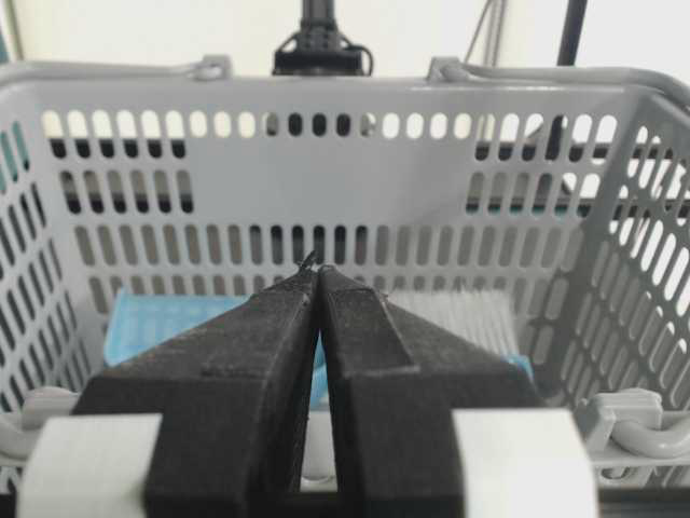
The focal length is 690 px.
In this image, the depth of the spot at (334, 150) is roughly 441mm.
The spot at (83, 21) lies at roughly 910mm from the camera.
In this image, the depth of the spot at (206, 80) is roughly 405mm.
The distance of the spot at (239, 107) from the spot at (383, 201) is about 118mm.
Between the spot at (499, 326) and the spot at (83, 21), the distance is 716mm.
